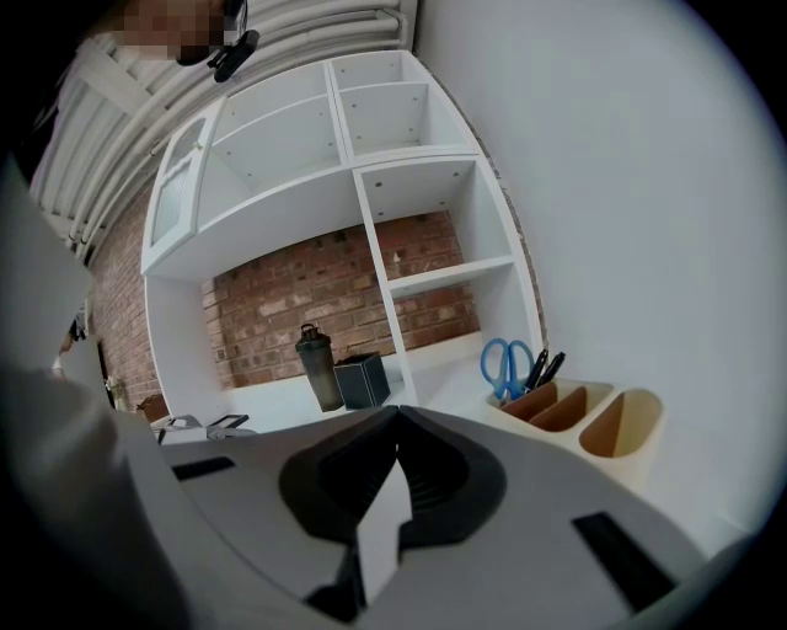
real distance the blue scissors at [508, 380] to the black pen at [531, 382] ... 3 centimetres.
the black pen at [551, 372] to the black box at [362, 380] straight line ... 34 centimetres.
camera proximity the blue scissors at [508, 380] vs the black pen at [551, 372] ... The black pen.
